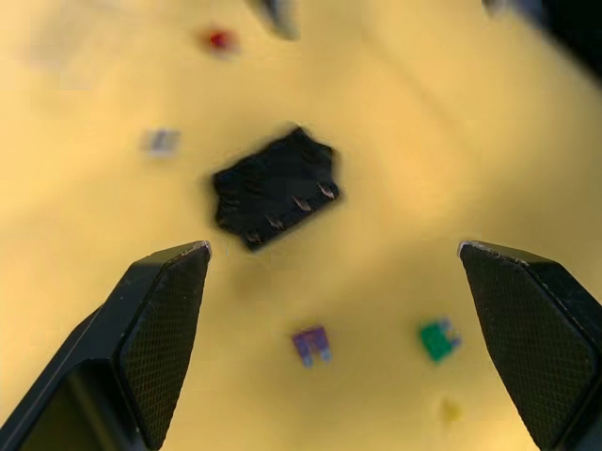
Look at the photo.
Q: Taking the spot at (x=79, y=357) as the reference, how far behind it is the spot at (x=235, y=167) in depth? A rough figure will do. Reply in plain English.
A: 15 cm more distance.
Q: I need to know: is the spot at (x=413, y=360) nearer the camera than the spot at (x=213, y=28) is?
A: yes
Q: Compute the depth of the spot at (x=293, y=236) in camera coordinates. A rough figure will do. Reply in plain English.
A: 21 cm, roughly.
Q: Depth to the spot at (x=285, y=242), please. A rough figure will do. Reply in plain English.
A: Roughly 21 cm.
Q: Based on this photo, what's the distance between the spot at (x=285, y=242) and the spot at (x=349, y=201)? A rough figure will do. Reply in plain English.
A: approx 4 cm
